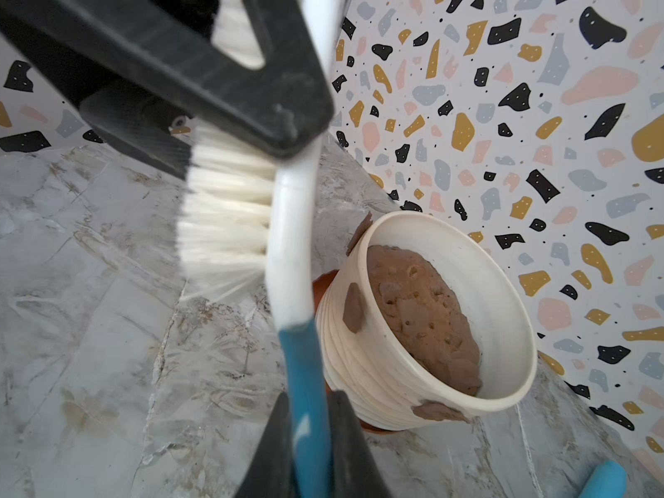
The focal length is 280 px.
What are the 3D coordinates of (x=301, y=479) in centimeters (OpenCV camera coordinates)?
(-0.7, 5.0, 6.5)

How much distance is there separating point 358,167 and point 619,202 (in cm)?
45.5

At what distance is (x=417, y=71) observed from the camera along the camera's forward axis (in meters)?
0.574

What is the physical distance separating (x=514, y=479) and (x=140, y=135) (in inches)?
21.20

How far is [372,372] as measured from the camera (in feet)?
0.853

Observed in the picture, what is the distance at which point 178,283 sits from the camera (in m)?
0.358

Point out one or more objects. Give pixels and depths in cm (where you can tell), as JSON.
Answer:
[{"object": "terracotta saucer", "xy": [320, 293]}, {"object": "scrub brush", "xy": [292, 242], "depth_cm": 6.4}]

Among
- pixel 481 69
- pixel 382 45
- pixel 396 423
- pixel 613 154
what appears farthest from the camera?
pixel 382 45

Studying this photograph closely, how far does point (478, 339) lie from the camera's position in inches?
14.02

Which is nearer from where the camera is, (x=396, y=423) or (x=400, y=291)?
(x=396, y=423)

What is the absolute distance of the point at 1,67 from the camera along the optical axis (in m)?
0.340

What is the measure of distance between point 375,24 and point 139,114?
2.189ft

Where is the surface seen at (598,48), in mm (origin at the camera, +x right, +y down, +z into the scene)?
(367, -260, 411)

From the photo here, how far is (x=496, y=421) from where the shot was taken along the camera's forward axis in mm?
433

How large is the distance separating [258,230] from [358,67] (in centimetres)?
70.7

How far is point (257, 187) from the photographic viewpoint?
6.6 cm

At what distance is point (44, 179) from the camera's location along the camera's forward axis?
36.3cm

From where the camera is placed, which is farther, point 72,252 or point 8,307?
point 72,252
